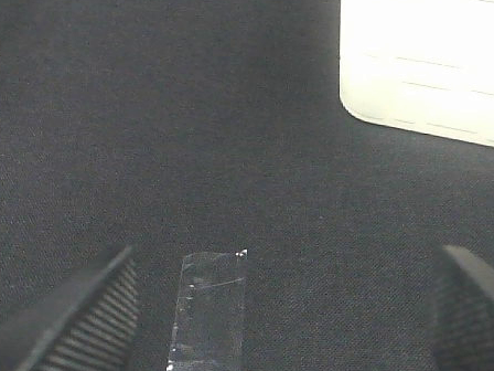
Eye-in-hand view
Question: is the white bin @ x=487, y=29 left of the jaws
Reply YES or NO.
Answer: NO

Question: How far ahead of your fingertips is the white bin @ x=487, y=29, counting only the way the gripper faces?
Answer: approximately 24.1cm

